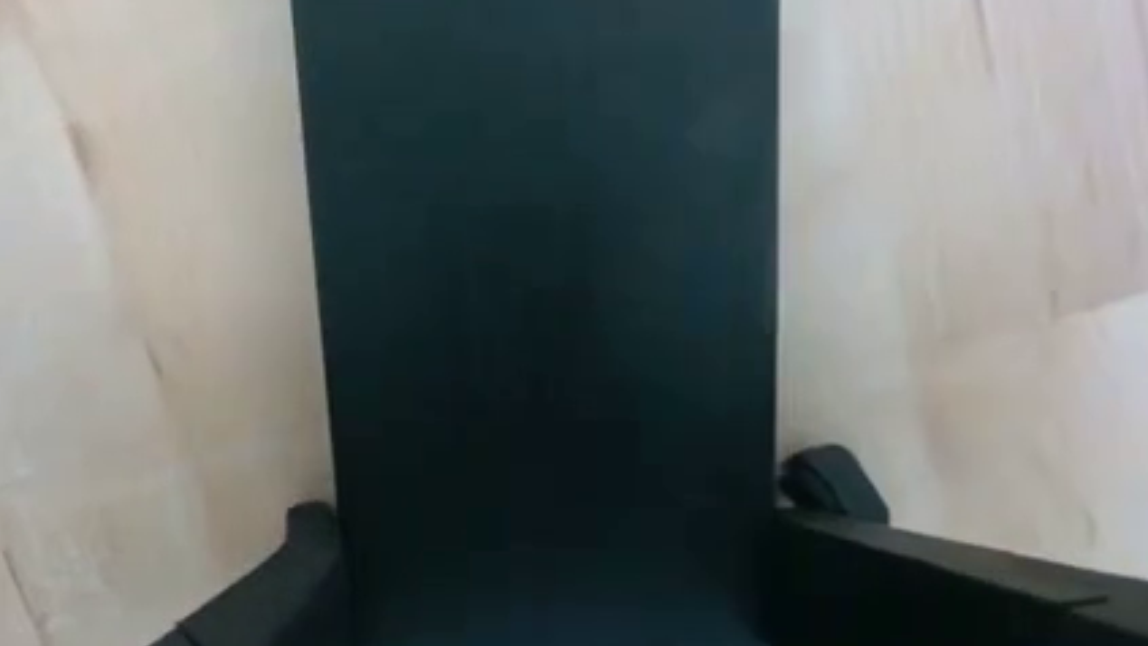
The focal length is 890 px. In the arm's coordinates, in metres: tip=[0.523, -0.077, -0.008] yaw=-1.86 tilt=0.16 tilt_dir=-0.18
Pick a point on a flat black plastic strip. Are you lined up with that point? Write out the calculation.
Flat black plastic strip: pixel (536, 308)
Spot straight below the gripper: (554, 543)
Gap right in the picture ~ -0.004 m
Gap up in the picture ~ 0.030 m
Picture right, in the arm's axes = (cos(yaw), sin(yaw)) = (cos(-1.86), sin(-1.86)) = (-0.285, -0.958)
Picture up, in the arm's axes = (-sin(yaw), cos(yaw)) = (0.958, -0.285)
Move = gap right * picture right + gap up * picture up = -0.004 * (-0.285, -0.958) + 0.030 * (0.958, -0.285) = (0.030, -0.005) m
Goal = tip + move = (0.523, -0.077) + (0.030, -0.005) = (0.553, -0.082) m
Length of the move = sqrt(0.030**2 + (-0.005)**2) = 0.030 m
Lined up (within 0.02 m)? 0.030 >= 0.02, so no
